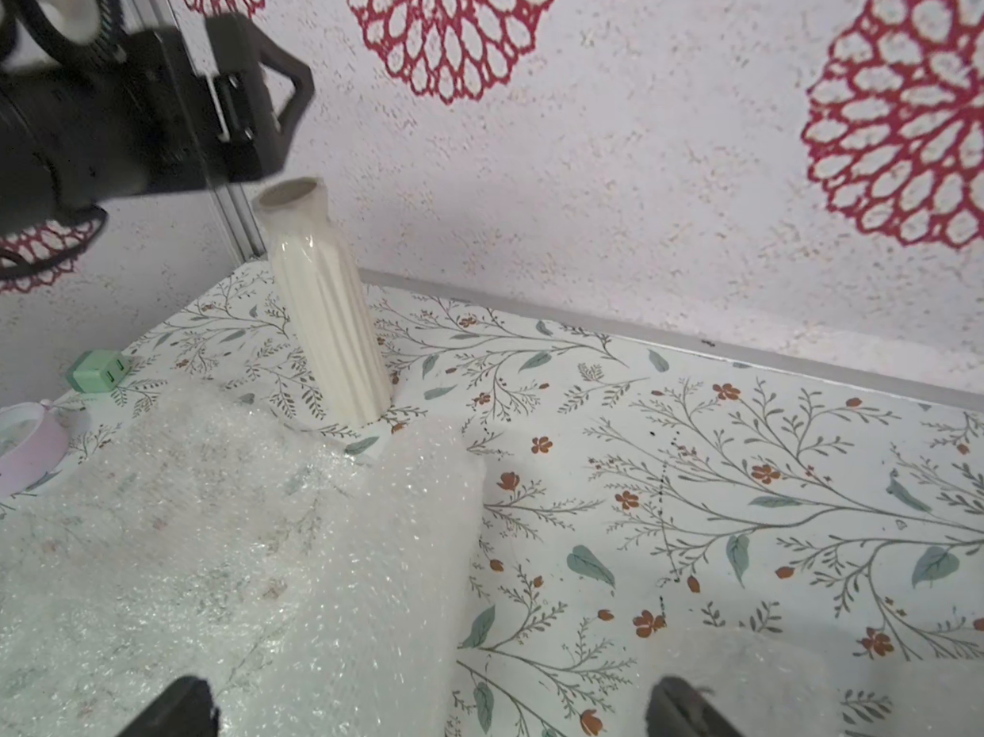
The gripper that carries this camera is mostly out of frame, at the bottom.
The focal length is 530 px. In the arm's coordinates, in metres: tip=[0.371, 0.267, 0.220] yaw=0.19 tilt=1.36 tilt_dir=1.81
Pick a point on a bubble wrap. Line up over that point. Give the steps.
Bubble wrap: pixel (223, 554)
Spot straight below the gripper: below the image
Error right in the image: about -0.198 m
Error up in the image: about 0.195 m
Image right, in the arm's axes = (cos(yaw), sin(yaw)) = (cos(0.19), sin(0.19)) = (0.982, 0.189)
Image up, in the arm's axes = (-sin(yaw), cos(yaw)) = (-0.189, 0.982)
Move = error right * image right + error up * image up = -0.198 * (0.982, 0.189) + 0.195 * (-0.189, 0.982) = (-0.231, 0.154) m
Goal = tip + move = (0.371, 0.267) + (-0.231, 0.154) = (0.140, 0.421) m
Length of the move = sqrt((-0.231)^2 + 0.154^2) = 0.278 m
Lined up to begin with (within 0.02 m)? 0.278 >= 0.02, so no
